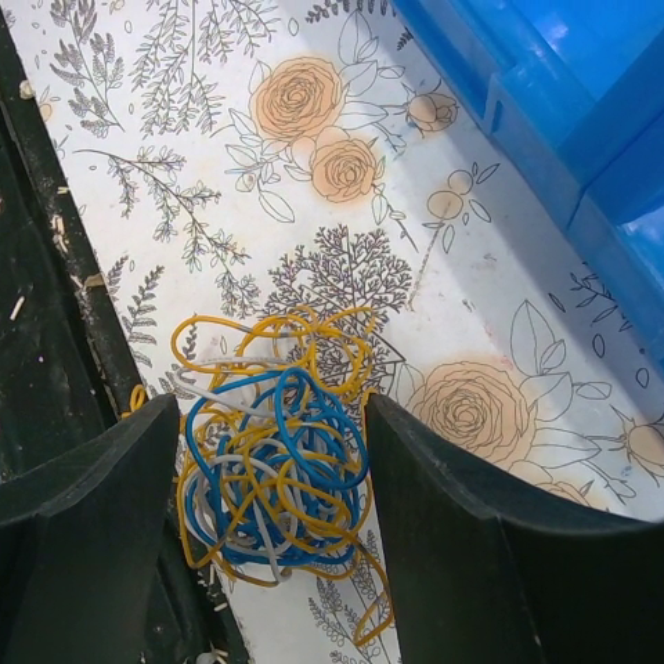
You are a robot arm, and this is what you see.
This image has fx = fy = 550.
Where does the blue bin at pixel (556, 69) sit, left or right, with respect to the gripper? Right.
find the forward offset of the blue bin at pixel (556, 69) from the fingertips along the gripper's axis 6.2 cm.
